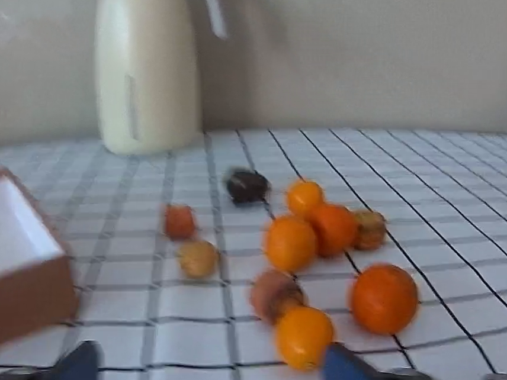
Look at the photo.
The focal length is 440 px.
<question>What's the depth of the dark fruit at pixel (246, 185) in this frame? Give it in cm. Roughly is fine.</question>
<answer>40 centimeters</answer>
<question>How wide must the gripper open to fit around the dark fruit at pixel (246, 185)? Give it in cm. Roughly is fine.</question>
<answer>4 centimeters</answer>
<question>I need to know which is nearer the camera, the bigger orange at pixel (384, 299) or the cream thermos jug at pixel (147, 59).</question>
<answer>the bigger orange</answer>
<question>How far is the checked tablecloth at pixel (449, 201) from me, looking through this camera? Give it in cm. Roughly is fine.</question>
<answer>41 centimeters</answer>
